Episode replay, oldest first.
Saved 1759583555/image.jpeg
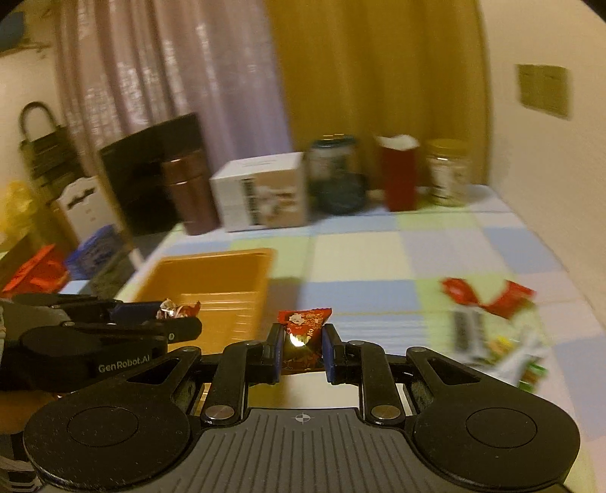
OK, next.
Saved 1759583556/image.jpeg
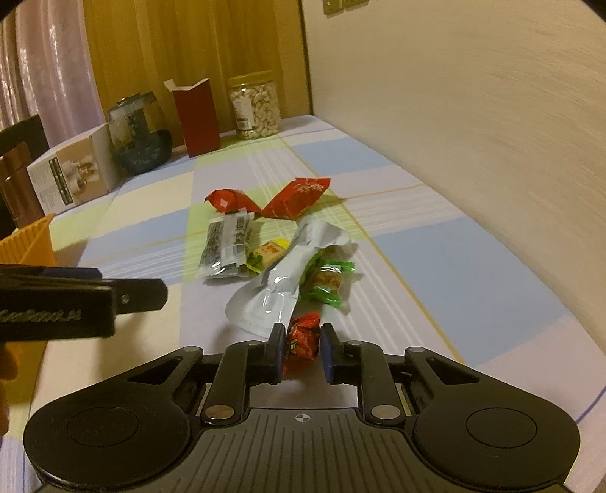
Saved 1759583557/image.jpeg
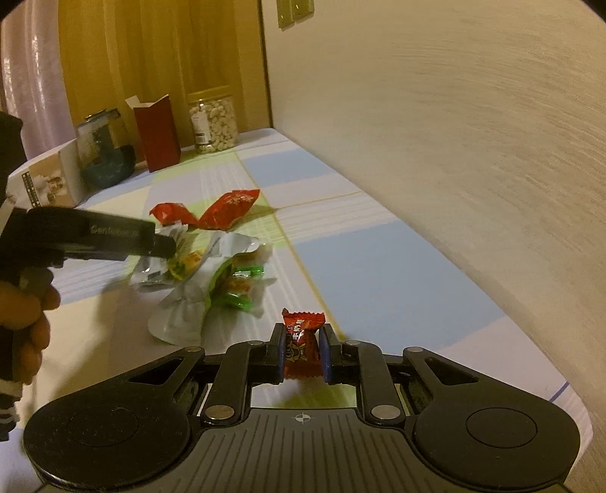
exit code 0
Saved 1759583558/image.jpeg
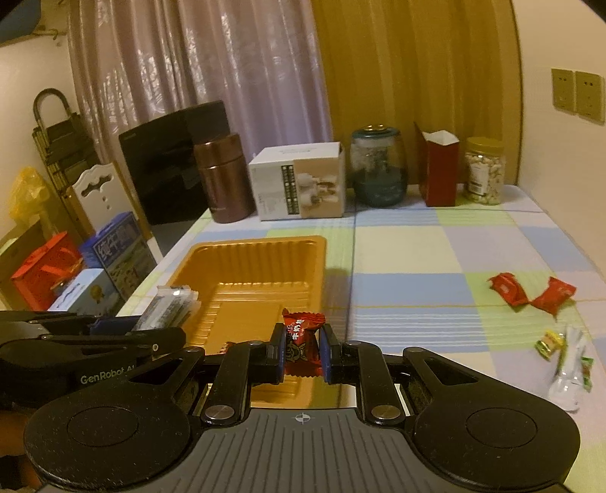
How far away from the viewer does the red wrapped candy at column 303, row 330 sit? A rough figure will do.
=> About 135 mm.
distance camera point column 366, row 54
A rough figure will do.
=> About 496 mm.
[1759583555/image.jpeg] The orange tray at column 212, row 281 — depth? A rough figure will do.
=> About 452 mm.
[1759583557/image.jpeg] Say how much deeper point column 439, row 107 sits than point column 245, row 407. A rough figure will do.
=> About 126 mm.
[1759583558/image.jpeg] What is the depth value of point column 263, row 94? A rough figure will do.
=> About 1337 mm.
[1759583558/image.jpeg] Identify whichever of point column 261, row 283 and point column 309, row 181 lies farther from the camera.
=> Point column 309, row 181.
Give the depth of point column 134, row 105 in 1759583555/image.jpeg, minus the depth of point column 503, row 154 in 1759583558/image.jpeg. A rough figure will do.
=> 886 mm.
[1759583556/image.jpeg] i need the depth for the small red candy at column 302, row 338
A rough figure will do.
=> About 135 mm.
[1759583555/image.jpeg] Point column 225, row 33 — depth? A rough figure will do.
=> About 1122 mm.
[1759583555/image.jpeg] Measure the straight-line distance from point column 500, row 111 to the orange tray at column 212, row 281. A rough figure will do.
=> About 722 mm.
